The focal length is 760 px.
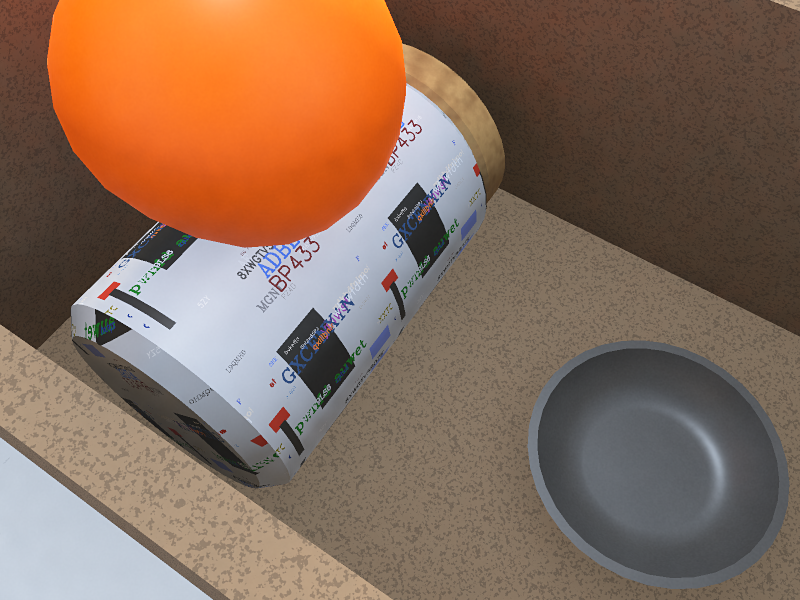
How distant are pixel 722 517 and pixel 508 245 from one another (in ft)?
0.400

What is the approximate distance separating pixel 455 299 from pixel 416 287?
2.17 inches

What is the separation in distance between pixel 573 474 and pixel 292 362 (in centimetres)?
10.4

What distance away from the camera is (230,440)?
19.3 cm

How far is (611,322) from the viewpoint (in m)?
0.278

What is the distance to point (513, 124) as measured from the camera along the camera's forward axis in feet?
0.914

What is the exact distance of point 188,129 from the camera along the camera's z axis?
14.1cm

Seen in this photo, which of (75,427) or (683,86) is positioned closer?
(75,427)

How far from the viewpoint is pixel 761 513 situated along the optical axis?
0.229m

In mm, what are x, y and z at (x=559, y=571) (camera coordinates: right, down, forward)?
(49, 83, 233)

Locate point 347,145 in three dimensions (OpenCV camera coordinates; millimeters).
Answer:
(-11, -31, 154)

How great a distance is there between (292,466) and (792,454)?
0.545 ft

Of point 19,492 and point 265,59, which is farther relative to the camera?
point 19,492

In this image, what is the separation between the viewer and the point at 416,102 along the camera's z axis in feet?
0.753

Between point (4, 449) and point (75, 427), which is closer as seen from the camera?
point (75, 427)

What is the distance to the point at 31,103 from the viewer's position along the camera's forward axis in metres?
0.219

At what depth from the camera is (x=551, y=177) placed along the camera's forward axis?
288mm
